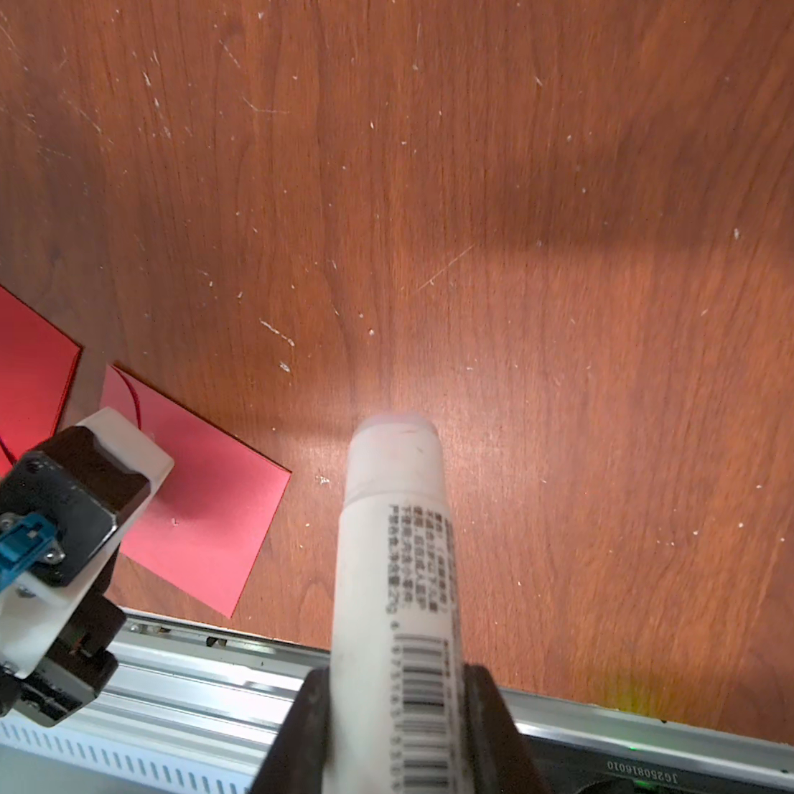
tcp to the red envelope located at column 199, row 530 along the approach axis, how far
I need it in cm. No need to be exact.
15 centimeters in the pointing direction.
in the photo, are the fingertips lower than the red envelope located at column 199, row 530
Yes.
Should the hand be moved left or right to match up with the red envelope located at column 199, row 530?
Left for the red envelope located at column 199, row 530.
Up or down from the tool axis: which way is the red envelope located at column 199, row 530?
Go down.
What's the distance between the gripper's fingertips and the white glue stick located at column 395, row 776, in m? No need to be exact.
Close to 0.03 meters.
